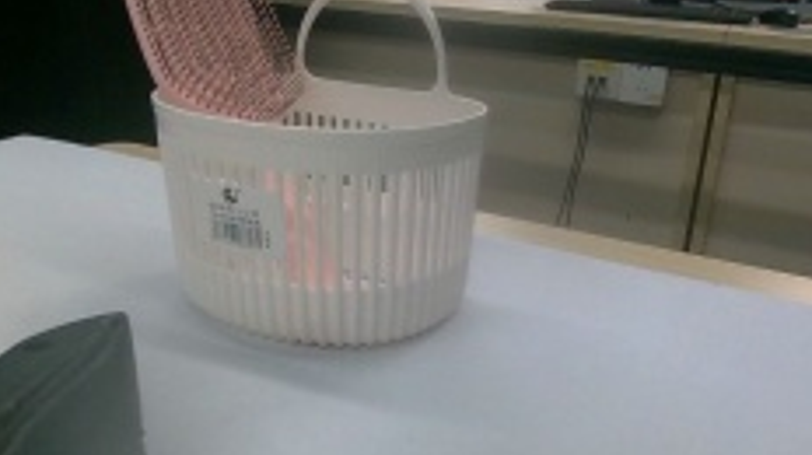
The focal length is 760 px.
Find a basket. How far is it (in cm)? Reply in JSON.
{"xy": [320, 197], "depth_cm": 31.1}
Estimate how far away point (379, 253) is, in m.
0.327
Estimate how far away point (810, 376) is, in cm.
33.8
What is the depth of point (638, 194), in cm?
154.2
